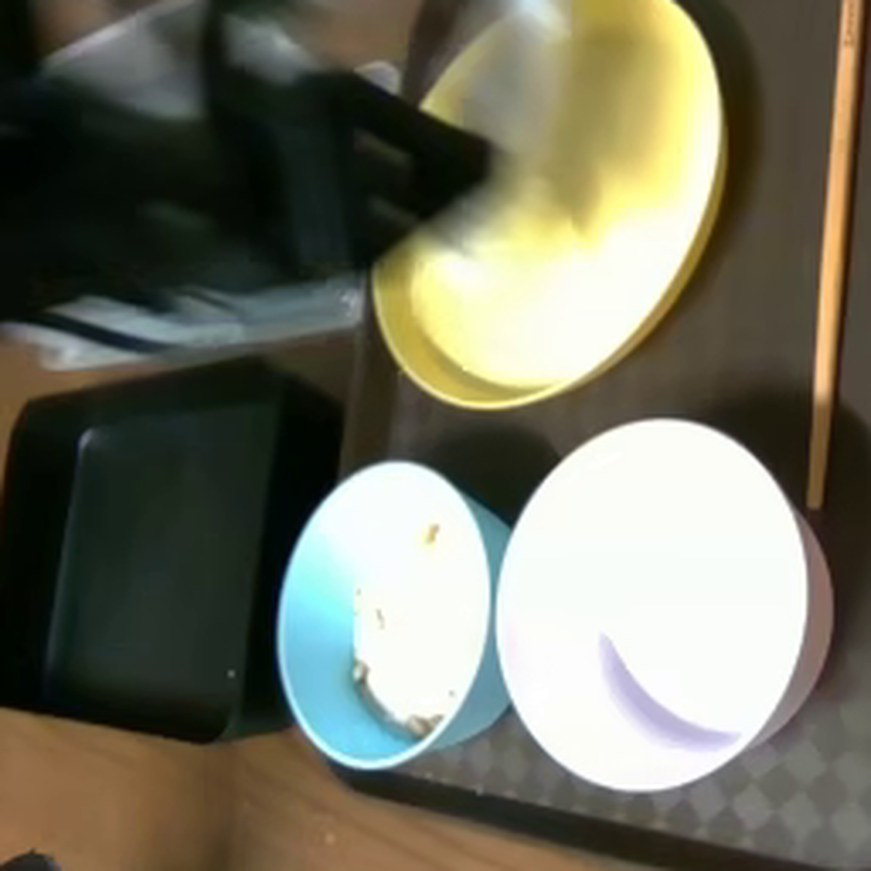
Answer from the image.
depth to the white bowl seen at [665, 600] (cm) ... 39
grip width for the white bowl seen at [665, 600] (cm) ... 12
